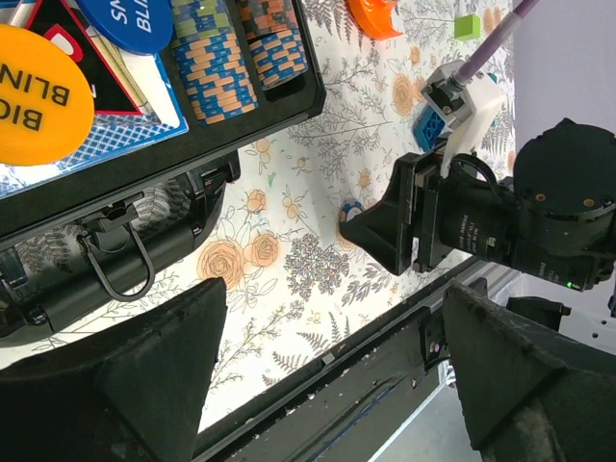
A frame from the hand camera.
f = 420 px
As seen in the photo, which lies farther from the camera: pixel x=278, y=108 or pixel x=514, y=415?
pixel x=278, y=108
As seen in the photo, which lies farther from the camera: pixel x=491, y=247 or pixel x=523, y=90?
pixel x=523, y=90
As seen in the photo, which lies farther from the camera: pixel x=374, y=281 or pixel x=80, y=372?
pixel x=374, y=281
